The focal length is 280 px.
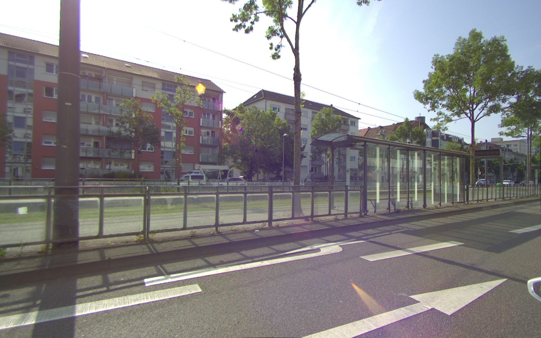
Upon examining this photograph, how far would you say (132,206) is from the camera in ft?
38.9

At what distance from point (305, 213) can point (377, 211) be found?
337 cm

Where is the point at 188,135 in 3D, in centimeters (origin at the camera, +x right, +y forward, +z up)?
(-1251, 4136, 509)

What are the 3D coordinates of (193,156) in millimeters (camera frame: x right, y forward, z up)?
(-11921, 41795, 2154)

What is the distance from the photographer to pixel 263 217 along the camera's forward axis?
22.4 feet

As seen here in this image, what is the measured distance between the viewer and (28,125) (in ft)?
108

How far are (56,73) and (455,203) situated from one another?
14.8 m

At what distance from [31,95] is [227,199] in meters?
30.1

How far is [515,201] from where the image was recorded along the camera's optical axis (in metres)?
15.9

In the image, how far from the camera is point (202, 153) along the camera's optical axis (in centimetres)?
4248

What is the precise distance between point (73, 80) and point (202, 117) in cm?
4072

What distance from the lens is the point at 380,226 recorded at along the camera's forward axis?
764cm

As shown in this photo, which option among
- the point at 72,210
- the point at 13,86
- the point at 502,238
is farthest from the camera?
the point at 13,86

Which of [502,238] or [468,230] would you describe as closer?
[502,238]

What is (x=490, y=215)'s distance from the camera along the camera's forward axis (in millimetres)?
10300

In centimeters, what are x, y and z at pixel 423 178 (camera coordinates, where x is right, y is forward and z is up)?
(628, 1157, -30)

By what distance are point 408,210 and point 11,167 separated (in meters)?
38.7

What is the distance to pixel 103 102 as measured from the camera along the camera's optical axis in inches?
1368

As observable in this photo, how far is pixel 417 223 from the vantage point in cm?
827

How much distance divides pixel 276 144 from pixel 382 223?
26.8 metres

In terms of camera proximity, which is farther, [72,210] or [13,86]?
[13,86]

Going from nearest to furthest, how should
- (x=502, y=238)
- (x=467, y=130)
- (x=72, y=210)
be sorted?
1. (x=72, y=210)
2. (x=502, y=238)
3. (x=467, y=130)

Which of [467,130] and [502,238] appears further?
[467,130]
